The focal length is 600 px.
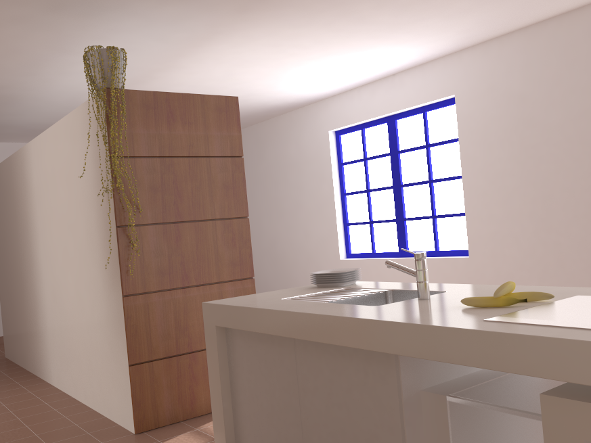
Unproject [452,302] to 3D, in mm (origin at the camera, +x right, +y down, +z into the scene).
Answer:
(536, 278, 2061)

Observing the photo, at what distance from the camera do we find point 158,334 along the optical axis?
352cm

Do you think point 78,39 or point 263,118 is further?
point 263,118

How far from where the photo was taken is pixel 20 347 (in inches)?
224

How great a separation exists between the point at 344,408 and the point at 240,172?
218 centimetres

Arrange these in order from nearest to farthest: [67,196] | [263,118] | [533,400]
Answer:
[533,400] → [67,196] → [263,118]

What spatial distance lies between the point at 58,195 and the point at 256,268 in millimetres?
4000

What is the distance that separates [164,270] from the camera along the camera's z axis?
11.7 ft

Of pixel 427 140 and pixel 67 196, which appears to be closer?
pixel 67 196

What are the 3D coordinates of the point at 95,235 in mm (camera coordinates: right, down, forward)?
(-1255, 89, 3727)

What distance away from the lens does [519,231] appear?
4.90 meters

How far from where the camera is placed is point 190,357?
3635mm

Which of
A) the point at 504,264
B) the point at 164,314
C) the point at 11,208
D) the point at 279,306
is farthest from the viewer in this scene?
the point at 11,208

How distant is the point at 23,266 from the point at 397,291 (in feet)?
13.1

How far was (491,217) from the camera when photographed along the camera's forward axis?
5.09m

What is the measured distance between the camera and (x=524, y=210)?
485 cm

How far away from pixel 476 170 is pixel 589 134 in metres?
1.00

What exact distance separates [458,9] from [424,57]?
1185 mm

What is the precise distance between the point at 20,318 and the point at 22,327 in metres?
0.10

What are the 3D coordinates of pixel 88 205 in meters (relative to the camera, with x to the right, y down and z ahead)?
(-1.32, -0.10, 3.79)

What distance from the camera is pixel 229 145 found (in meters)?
3.90

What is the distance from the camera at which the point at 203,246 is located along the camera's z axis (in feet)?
12.3

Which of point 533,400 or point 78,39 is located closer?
point 533,400
